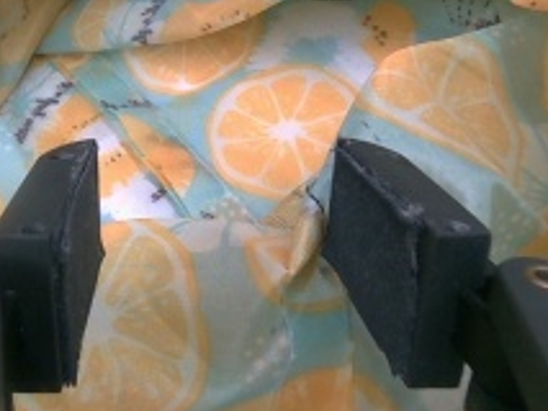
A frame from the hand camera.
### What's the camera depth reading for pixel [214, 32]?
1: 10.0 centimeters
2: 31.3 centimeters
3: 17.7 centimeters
3

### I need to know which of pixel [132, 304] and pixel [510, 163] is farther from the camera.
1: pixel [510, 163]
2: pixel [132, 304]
1

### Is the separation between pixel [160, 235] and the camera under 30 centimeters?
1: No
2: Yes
2

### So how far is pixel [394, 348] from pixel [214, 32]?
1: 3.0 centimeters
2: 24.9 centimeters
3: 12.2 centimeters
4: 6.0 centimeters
3

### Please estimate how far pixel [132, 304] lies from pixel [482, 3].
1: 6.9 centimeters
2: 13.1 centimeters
2

